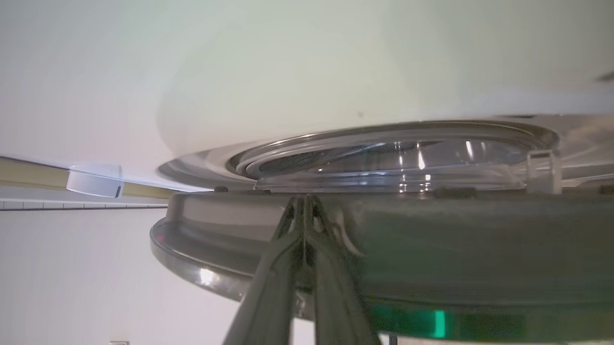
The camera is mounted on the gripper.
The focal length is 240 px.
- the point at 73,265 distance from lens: 94.4 centimeters
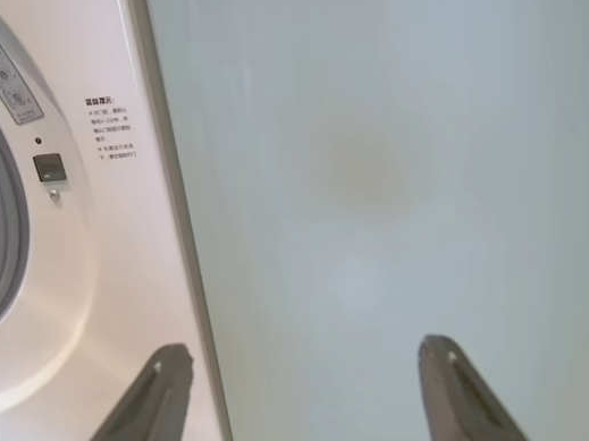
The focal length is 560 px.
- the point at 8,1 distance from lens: 40.1 centimeters
